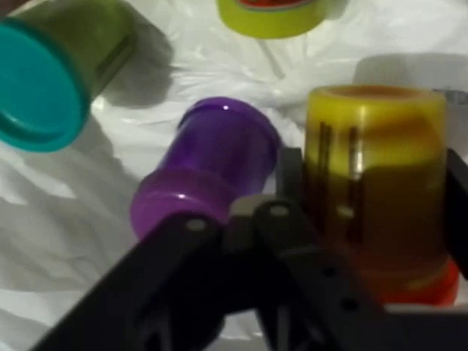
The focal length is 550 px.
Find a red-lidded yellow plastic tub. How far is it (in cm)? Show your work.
Location: (373, 149)
Edges: (309, 200), (443, 191)
Size in the image = sqrt((443 - 309)^2 + (200 - 191)^2) = 134 px
Real size: about 3.4 cm
Depth = focal length * real size / size in the image = 550 * 3.4 / 134 = 14.0 cm
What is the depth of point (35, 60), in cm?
18.2
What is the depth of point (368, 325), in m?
0.082
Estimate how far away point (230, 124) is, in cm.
22.4
